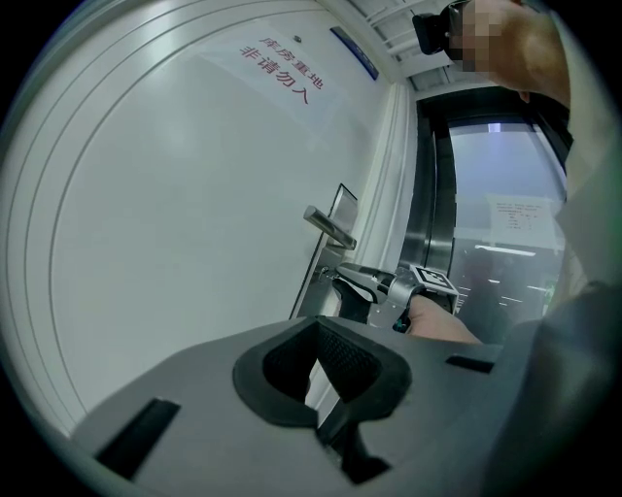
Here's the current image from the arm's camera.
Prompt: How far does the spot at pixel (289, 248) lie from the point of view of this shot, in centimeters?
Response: 26cm

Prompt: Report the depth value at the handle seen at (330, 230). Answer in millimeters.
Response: 228mm

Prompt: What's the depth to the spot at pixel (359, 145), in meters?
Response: 0.34m

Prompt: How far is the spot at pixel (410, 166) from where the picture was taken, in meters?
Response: 0.53m

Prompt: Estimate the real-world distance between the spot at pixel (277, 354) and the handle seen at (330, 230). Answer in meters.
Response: 0.19m

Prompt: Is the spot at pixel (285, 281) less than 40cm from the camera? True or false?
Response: true

